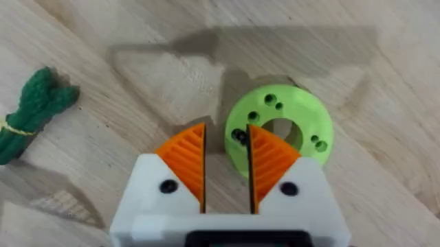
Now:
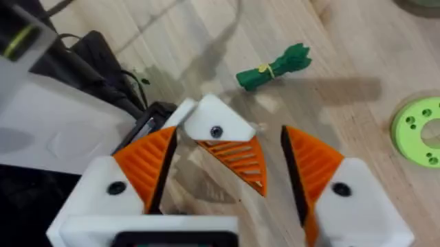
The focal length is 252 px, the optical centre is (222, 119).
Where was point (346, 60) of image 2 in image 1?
[127, 71]
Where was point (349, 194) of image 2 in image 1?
on the gripper
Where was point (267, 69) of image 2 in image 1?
[4, 128]
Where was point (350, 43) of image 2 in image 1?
[121, 44]
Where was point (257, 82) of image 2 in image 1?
[6, 148]
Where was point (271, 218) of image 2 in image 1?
out of view
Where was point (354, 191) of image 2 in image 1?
on the gripper
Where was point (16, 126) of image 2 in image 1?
out of view
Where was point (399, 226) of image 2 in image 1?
on the gripper
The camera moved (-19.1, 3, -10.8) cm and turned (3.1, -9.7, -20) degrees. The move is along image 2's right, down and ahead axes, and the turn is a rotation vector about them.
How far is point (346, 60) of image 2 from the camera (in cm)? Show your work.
Match in image 1: (127, 71)
Lens distortion: small
With the camera's turn undone = (127, 71) rotated by (-3.1, 9.7, 20) degrees = (192, 66)
Disparity in x = 192 - 346 = -154 px
Pixels from centre = 192 - 222 = -30 px
Depth = (focal length * move right - pixels from centre * move ahead) / disparity = (252 * (-19.1) - (-30) * (-10.8)) / (-154) = (-4813.2 - 324) / (-154) = -5137.2 / (-154) = 33.4 cm
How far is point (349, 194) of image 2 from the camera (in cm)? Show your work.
Match in image 1: it moves with the camera, so can't triangulate
Estimated depth ~ 10.2 cm
